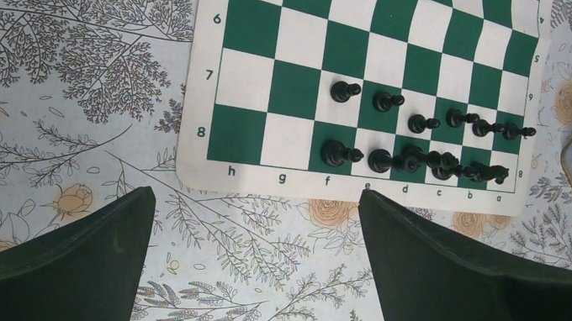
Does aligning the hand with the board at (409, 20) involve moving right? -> yes
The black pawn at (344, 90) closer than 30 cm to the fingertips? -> yes
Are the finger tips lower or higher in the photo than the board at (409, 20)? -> lower
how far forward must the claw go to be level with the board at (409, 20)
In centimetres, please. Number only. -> 18.3
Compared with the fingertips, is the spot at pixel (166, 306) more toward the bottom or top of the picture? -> bottom
